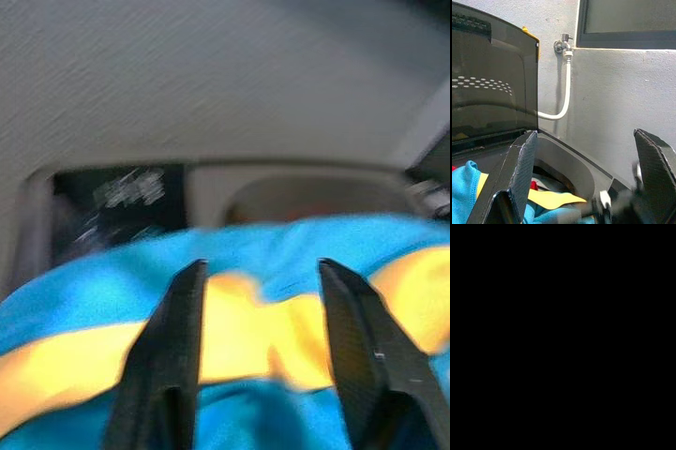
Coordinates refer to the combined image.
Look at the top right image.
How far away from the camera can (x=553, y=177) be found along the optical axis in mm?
518

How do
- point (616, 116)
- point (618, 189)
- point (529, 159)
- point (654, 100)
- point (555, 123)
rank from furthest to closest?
1. point (555, 123)
2. point (616, 116)
3. point (654, 100)
4. point (618, 189)
5. point (529, 159)

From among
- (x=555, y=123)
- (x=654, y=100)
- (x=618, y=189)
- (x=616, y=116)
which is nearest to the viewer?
(x=618, y=189)

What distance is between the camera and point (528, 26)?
71.2 centimetres

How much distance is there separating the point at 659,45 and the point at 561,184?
55.1 centimetres

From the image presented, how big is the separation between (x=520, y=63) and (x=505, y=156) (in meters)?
0.462

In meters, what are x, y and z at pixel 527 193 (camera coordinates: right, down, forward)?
(-0.017, 0.039, 0.089)

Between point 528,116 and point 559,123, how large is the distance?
0.377 metres

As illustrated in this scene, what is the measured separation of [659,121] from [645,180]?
0.639m

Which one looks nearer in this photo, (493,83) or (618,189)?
(618,189)

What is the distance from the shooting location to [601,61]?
2.645ft

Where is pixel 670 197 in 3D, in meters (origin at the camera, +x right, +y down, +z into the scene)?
(0.040, 0.032, 0.072)

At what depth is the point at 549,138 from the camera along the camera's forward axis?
21.79 inches

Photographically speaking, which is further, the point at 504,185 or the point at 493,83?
the point at 493,83

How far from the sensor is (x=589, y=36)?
33.23 inches

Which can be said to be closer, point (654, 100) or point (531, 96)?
point (531, 96)

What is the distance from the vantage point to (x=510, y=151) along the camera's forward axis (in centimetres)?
8.7

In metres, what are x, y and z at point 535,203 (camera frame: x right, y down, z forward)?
(-0.047, 0.151, 0.312)

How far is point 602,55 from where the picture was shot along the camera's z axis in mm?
798

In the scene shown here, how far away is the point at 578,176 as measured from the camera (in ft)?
1.486

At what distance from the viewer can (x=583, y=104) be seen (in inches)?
35.44

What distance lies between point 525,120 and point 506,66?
0.551 feet

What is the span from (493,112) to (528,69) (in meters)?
0.153
